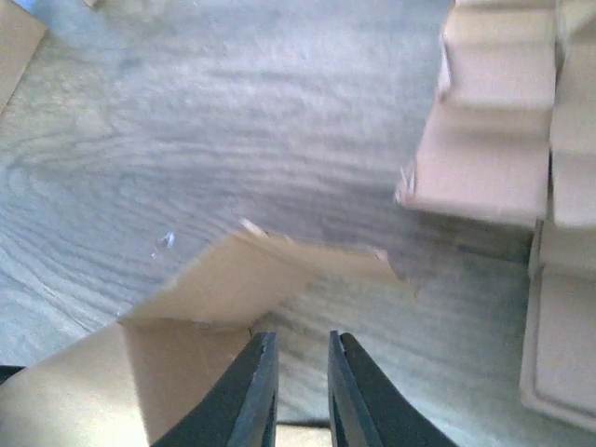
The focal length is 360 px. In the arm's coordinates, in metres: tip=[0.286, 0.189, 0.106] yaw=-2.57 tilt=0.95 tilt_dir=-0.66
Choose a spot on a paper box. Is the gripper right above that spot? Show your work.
Paper box: at (118, 388)
Where the gripper would land: (383, 371)
Offset right in the picture ≈ -0.071 m
Offset up in the picture ≈ -0.009 m
Picture right, in the arm's axes = (cos(yaw), sin(yaw)) = (cos(-2.57), sin(-2.57)) = (-0.841, -0.541)
Picture up, in the arm's axes = (-sin(yaw), cos(yaw)) = (0.541, -0.841)
Move = offset right × picture right + offset up × picture up = -0.071 × (-0.841, -0.541) + (-0.009) × (0.541, -0.841) = (0.055, 0.046) m
Goal = tip + move = (0.286, 0.189) + (0.055, 0.046) = (0.341, 0.235) m
Length of the move = √(0.055² + 0.046²) = 0.072 m
Lined up (within 0.02 m)? 0.072 ≥ 0.02, so no
